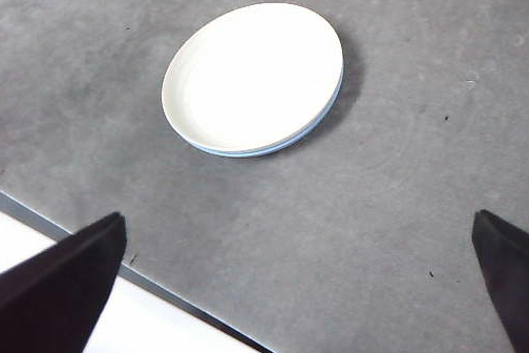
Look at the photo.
Operator: Give your best guess for how wide the white plate is.
A: 14.9in B: 28.4in C: 7.8in D: 4.1in
Robot: C
Operator: Depth to the white plate, please.
A: 33.2in B: 52.9in C: 13.0in D: 20.8in
Robot: D
